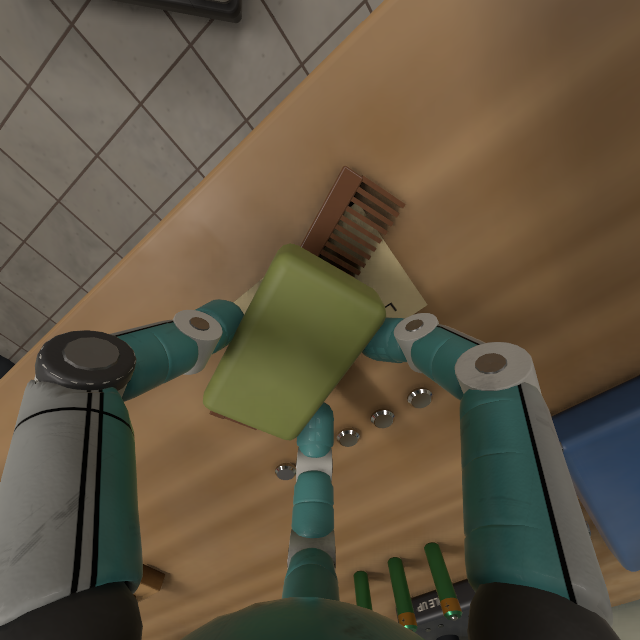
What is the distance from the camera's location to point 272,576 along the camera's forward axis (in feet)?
0.953

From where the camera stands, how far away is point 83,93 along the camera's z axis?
0.774m

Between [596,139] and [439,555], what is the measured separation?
31.8 centimetres

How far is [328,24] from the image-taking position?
0.725 metres

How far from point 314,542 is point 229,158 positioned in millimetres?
159

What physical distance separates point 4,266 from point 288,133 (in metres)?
1.360

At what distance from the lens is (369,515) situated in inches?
9.72

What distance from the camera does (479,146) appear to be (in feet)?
0.407

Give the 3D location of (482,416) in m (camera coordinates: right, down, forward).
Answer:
(0.035, 0.021, 0.063)

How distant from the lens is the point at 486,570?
4.4 cm

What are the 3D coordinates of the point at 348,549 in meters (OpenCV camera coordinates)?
(0.027, 0.214, 0.271)

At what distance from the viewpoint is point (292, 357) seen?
0.113 meters

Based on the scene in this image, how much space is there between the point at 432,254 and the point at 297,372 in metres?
0.089

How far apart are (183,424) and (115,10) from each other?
1.046 meters

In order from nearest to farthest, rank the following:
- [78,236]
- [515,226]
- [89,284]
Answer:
1. [515,226]
2. [78,236]
3. [89,284]

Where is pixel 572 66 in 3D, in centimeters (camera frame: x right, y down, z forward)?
(9.8, -9.8, 11.3)

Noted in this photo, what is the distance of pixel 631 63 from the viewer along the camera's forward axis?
0.113 meters

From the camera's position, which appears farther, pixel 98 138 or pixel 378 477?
pixel 98 138

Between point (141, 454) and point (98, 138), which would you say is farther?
point (98, 138)

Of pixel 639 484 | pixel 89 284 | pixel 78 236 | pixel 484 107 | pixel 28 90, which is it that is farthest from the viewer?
pixel 89 284

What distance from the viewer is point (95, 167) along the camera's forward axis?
0.853 m

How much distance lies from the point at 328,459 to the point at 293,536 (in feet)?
0.105
